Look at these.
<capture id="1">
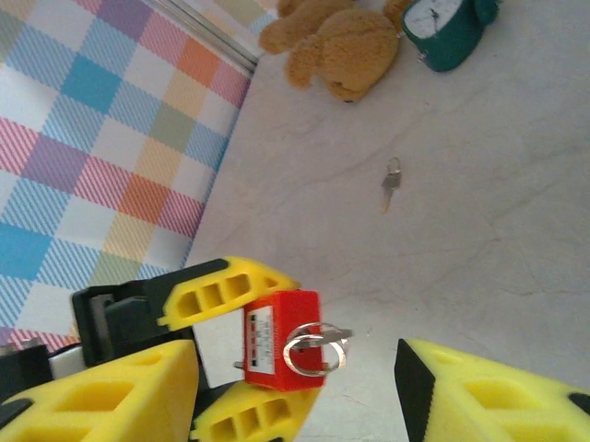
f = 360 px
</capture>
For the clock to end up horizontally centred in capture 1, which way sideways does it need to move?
left
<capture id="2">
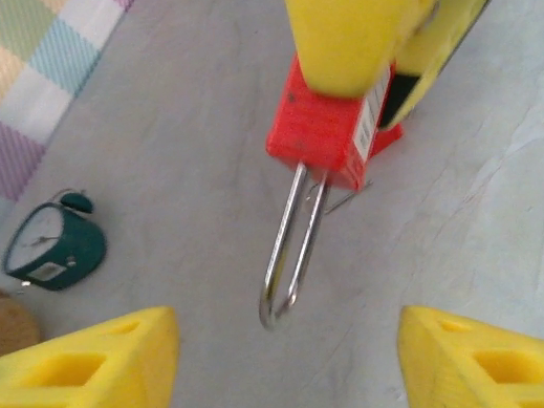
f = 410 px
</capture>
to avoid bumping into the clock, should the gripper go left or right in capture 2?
right
